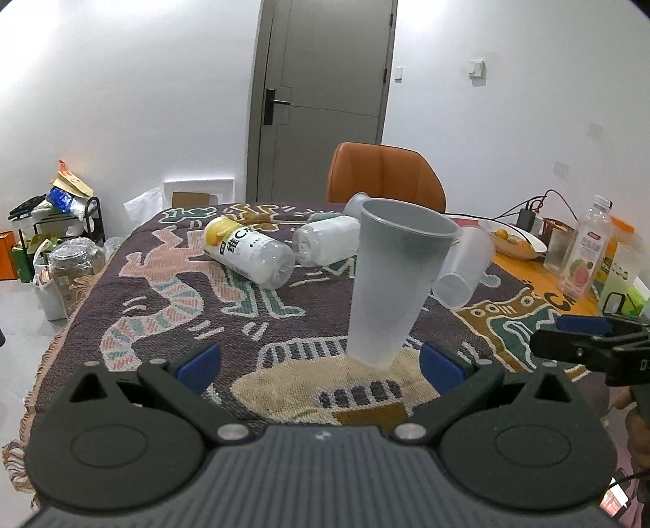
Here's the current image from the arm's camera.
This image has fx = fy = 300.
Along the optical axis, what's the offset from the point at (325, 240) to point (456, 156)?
0.84 m

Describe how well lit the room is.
The room is brightly lit, with a strong glow on the white walls.

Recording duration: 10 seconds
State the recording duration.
10 seconds

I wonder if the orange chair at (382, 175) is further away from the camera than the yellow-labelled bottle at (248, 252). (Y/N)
Y

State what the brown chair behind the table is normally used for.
Sitting on

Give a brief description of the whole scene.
A table covered with a patterned woven cloth holds an upright translucent cup, with bottles and another cup lying on their sides behind it. A brown chair stands at the far side of the table, in front of white walls and a grey door. Dark gripper parts fill the bottom of the view.

